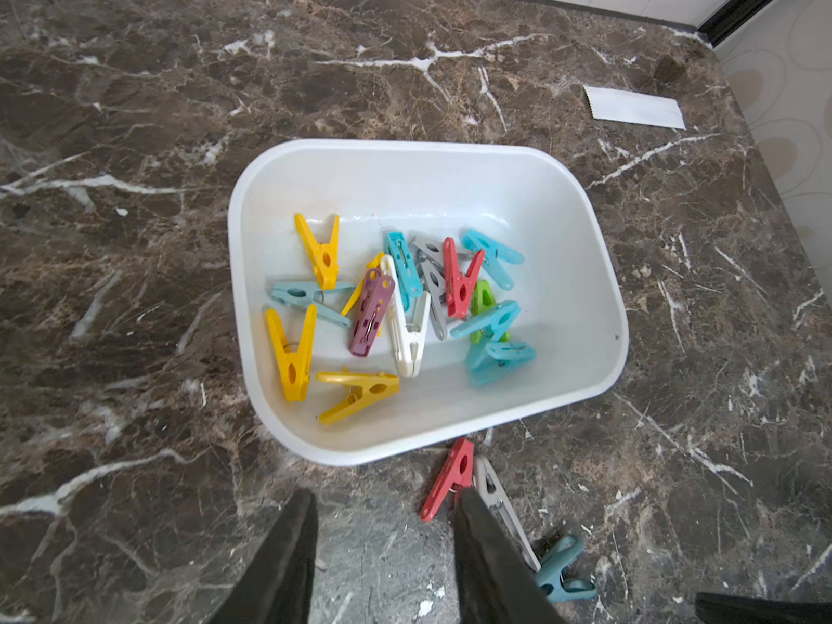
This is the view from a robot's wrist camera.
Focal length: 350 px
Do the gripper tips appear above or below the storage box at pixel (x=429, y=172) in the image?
Below
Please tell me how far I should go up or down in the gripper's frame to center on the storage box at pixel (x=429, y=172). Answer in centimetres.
6.0 up
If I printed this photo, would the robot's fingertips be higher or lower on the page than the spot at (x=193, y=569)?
Higher
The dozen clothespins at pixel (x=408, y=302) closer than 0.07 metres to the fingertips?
Nope
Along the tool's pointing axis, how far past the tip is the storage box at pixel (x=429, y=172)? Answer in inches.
7.5
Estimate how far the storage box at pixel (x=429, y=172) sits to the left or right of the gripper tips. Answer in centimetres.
3.1 to the right
